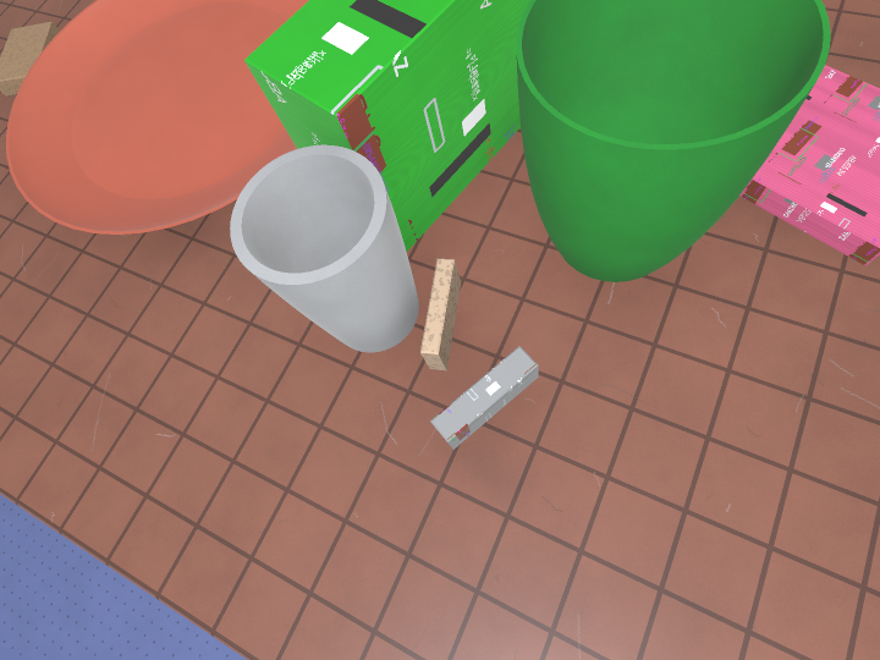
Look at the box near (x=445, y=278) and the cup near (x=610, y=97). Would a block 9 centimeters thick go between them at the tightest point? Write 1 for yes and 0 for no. 0
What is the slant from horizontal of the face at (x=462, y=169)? 90°
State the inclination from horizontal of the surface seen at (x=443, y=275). 1°
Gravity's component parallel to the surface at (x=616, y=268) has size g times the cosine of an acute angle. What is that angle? 13°
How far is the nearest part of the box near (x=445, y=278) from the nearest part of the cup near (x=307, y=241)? 1 centimeter
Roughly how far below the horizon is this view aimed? 66°
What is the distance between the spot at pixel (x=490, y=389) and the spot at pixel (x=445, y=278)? 6 centimeters
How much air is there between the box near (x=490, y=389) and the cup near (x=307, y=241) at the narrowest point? 5 centimeters
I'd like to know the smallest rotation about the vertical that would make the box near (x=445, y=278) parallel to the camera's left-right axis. 81°
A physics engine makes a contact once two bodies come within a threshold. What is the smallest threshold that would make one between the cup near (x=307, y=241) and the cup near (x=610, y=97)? 6 centimeters
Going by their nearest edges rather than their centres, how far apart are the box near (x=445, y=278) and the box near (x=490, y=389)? 2 centimeters
